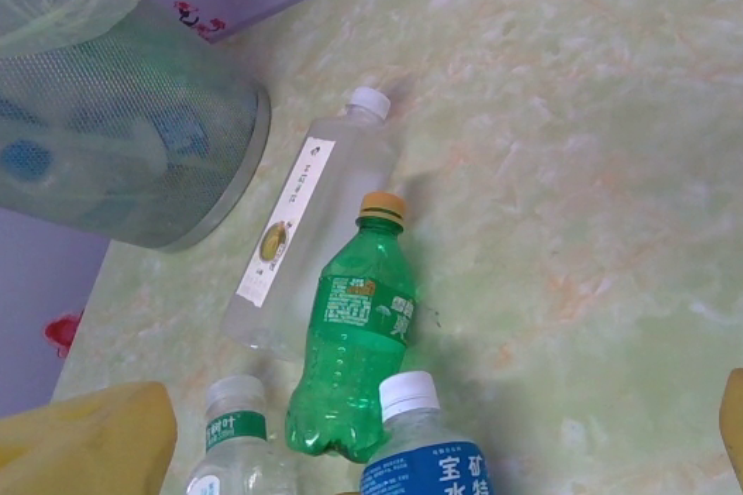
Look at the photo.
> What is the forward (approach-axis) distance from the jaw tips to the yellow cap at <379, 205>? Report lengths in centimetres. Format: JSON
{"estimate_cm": 25}
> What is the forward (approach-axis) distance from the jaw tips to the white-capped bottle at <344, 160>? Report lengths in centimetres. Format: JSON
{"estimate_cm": 29}
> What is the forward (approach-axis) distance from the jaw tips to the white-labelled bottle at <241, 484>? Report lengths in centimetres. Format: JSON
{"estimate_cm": 15}
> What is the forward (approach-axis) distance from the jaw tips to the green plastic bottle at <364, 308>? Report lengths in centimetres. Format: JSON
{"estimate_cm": 19}
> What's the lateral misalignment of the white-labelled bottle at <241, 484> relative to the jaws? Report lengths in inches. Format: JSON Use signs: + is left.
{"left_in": 5}
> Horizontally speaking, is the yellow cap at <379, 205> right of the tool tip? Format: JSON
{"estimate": false}
